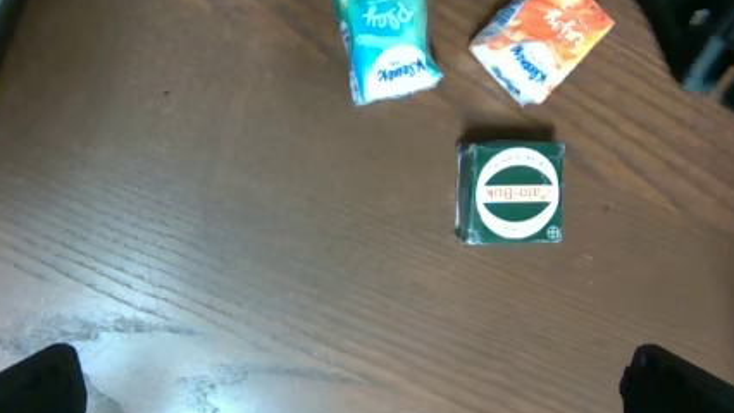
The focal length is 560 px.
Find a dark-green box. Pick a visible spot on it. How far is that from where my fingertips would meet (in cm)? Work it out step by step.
Where the fingertips would meet: pixel (343, 379), depth ≈ 9.5 cm
Dark-green box: pixel (510, 171), depth ≈ 34.1 cm
Forward = object depth - fingertip depth = 34.1 - 9.5 = 24.6 cm
Right of the fingertips ≈ 9.9 cm
Down from the fingertips ≈ -4.0 cm
Straight-line distance = sqrt(forward^2 + right^2 + down^2) = sqrt(24.6^2 + 9.9^2 + (-4.0)^2) = 26.8 cm
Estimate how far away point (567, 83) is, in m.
0.372
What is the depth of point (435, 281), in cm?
36.4
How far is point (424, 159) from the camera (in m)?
0.357
